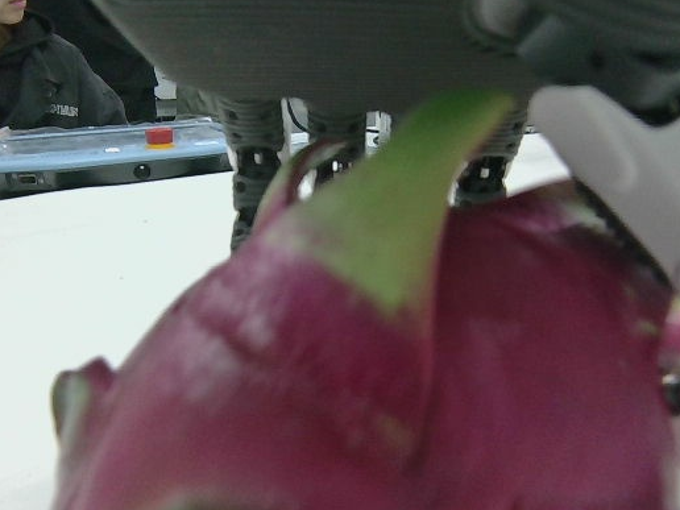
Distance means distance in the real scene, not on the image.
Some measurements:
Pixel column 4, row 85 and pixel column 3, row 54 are 0.057 m apart.
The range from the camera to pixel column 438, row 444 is 0.090 m.
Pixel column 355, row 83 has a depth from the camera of 0.091 m.
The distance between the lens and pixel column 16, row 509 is 0.176 m.
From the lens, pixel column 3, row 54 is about 1.175 m away.
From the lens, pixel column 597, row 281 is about 0.100 m away.
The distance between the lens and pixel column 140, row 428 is 0.101 m.
